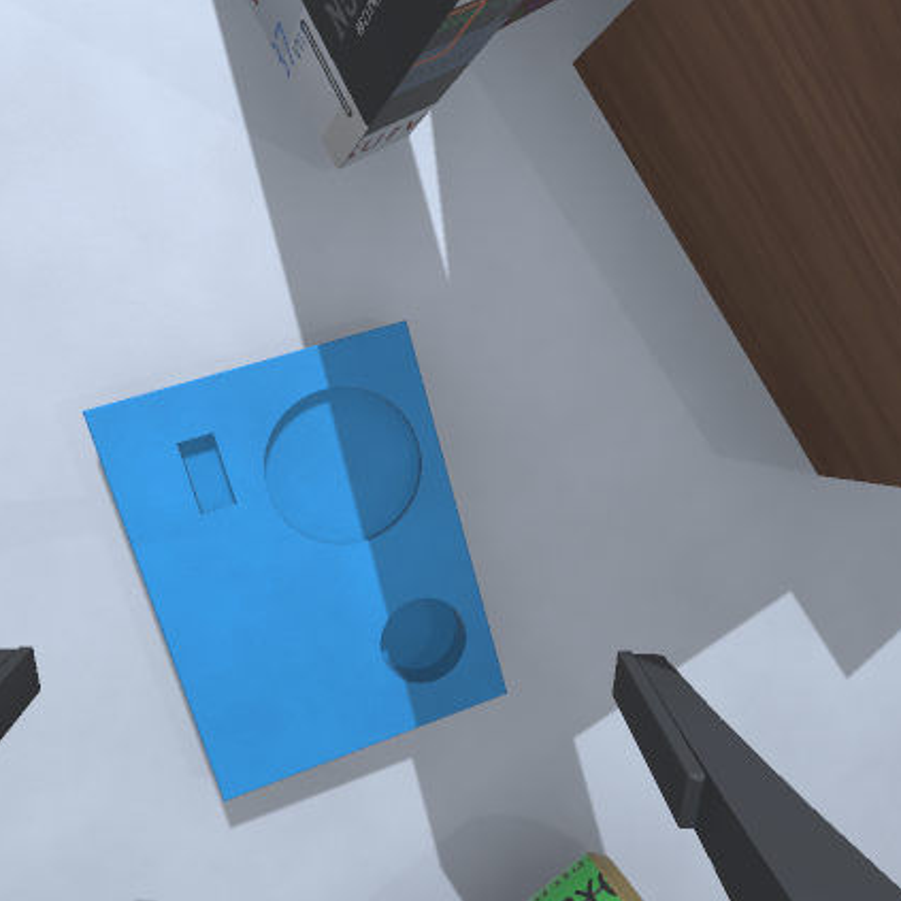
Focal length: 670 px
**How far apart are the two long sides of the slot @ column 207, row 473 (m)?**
0.010m

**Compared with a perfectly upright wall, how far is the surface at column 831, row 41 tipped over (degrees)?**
90°

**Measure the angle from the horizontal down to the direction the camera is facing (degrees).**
72°

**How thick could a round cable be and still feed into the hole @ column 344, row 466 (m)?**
0.043m

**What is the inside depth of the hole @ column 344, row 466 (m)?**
0.003m

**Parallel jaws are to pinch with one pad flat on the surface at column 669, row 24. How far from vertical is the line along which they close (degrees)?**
90°

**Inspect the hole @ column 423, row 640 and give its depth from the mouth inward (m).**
0.010m

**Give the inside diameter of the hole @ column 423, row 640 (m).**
0.025m

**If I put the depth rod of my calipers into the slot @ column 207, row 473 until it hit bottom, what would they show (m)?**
0.004m

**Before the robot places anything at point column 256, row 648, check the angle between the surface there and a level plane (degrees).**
0°

